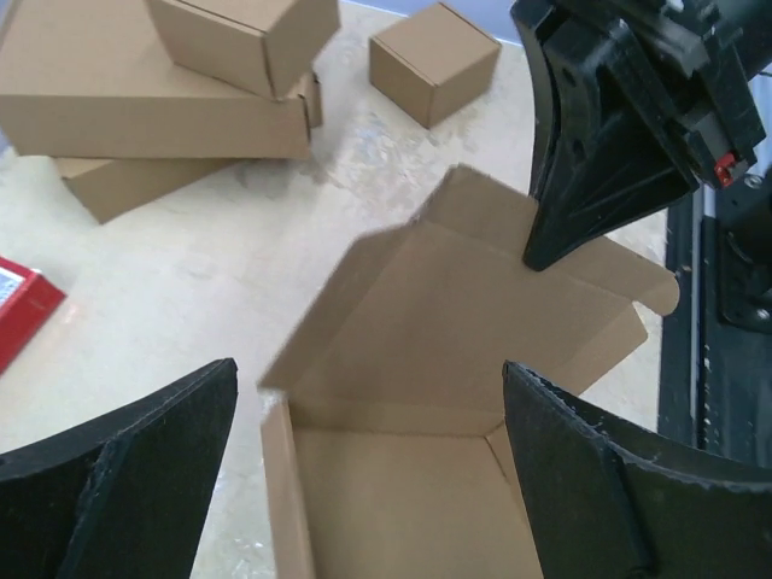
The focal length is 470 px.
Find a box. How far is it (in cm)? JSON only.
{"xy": [432, 63], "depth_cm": 50.3}
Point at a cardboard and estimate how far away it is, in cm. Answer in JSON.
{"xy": [258, 45], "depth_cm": 33.1}
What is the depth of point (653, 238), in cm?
49.9
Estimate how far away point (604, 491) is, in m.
0.078
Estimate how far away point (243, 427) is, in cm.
38.6
